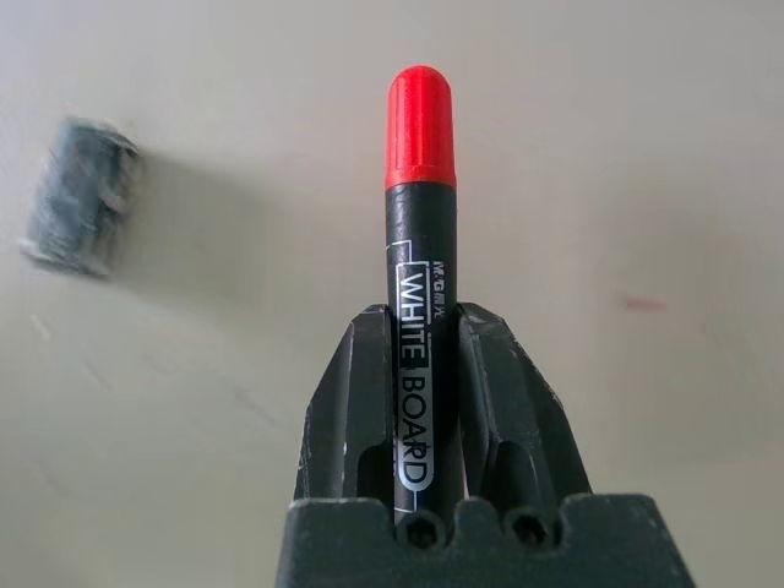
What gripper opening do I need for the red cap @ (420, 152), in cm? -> 1.5 cm
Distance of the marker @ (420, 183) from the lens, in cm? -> 10.9 cm
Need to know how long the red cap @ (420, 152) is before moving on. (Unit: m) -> 0.027 m
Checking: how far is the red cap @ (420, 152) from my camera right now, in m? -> 0.110 m
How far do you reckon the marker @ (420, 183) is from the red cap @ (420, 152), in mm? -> 7 mm
